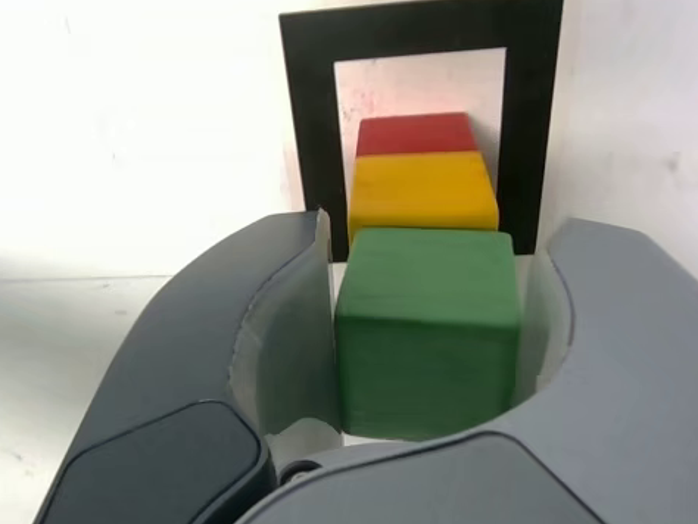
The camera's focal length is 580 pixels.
**Determine whether point (43, 24) is positioned at a distance of less than 0.5 metres from the camera. Return a boolean.**
true

**farther from camera: point (311, 156) or point (641, 452)?**
point (311, 156)

**Depth reading at point (127, 243) (m)? Digits only.**
0.260

